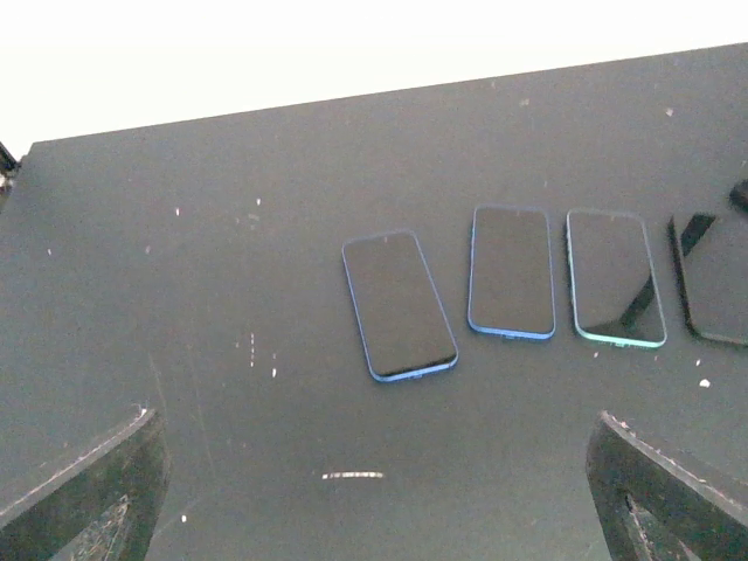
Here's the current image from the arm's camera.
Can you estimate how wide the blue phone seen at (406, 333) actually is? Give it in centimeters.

7.3 cm

